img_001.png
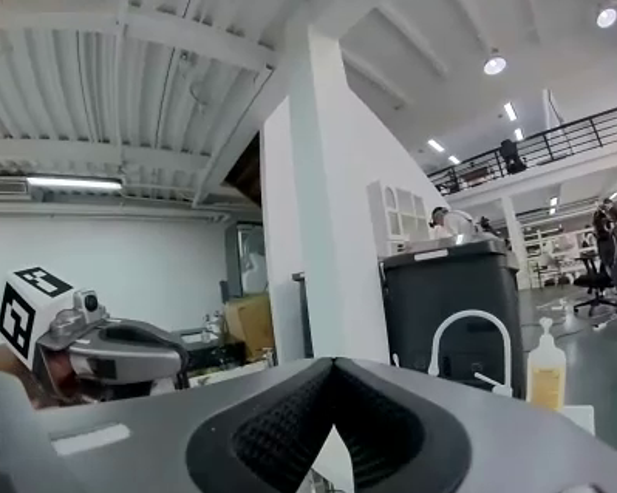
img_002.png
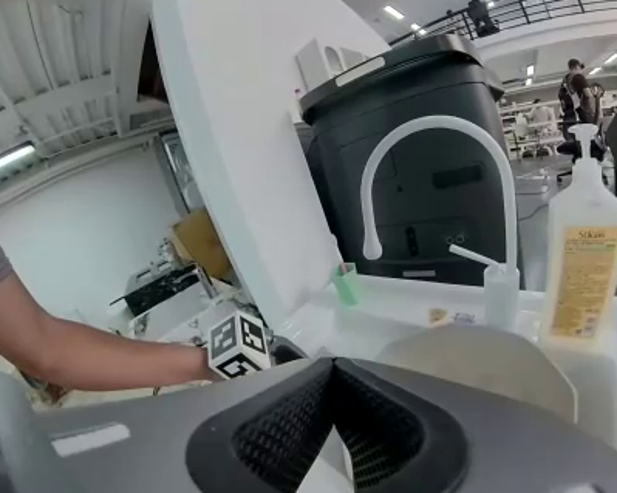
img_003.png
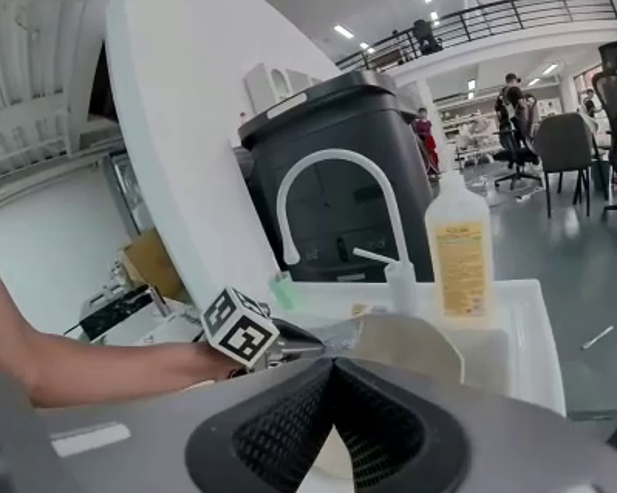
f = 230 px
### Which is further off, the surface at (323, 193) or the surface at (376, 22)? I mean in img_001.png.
The surface at (376, 22)

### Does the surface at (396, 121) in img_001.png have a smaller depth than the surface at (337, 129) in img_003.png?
No

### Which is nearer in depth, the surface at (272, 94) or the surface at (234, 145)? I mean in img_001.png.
The surface at (272, 94)

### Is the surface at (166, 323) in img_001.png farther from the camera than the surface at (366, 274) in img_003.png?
Yes

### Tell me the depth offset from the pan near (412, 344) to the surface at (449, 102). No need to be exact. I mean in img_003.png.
Around 434 centimeters

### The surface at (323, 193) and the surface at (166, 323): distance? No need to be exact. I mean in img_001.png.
Around 385 centimeters

